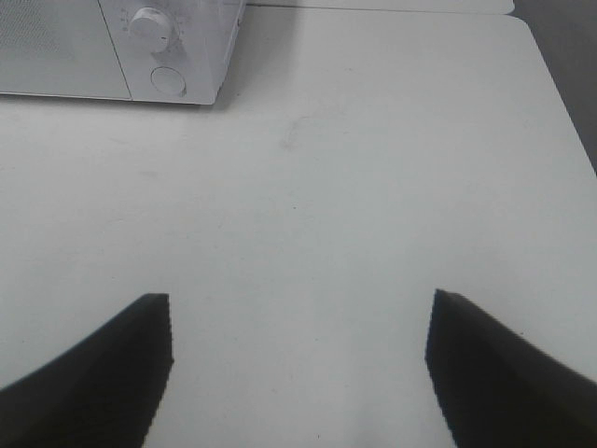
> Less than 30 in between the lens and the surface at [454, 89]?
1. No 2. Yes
2
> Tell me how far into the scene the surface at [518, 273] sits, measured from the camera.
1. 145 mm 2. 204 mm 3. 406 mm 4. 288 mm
3
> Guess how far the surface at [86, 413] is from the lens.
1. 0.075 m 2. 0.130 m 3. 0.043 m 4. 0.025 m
1
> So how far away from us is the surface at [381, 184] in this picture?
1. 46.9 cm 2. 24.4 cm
1
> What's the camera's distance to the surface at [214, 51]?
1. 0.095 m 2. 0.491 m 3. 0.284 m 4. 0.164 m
2
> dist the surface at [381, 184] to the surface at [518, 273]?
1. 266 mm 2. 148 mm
2
